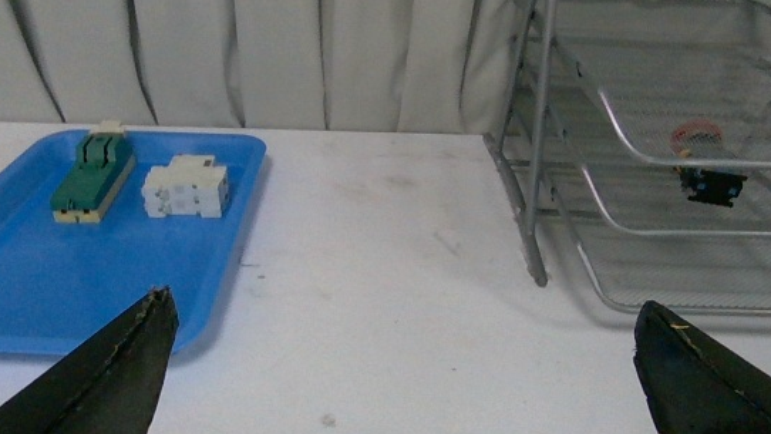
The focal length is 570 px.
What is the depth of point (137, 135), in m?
0.663
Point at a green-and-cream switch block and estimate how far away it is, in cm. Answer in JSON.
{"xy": [90, 175], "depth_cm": 57.7}
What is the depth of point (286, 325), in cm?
44.9
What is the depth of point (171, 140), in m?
0.664
